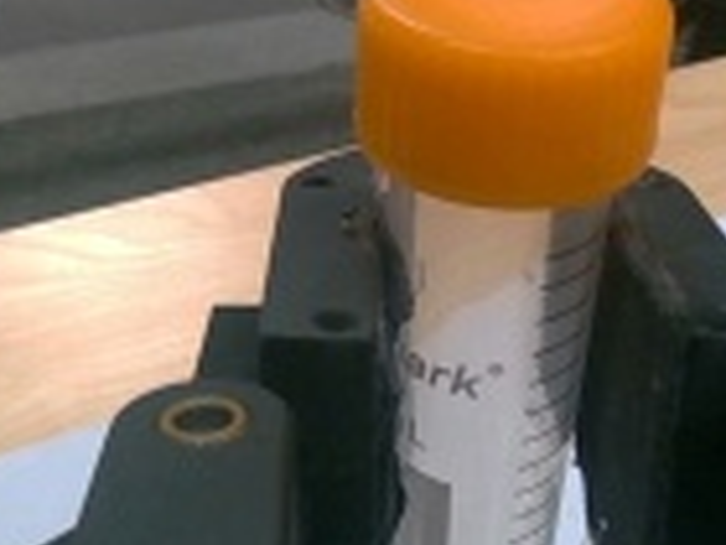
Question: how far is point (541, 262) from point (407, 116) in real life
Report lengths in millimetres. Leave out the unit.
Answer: 16

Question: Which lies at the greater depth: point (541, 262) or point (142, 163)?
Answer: point (142, 163)

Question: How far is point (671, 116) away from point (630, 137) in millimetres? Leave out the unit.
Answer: 376

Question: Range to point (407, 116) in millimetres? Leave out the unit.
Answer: 84

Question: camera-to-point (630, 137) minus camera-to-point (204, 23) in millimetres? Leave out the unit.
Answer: -1693

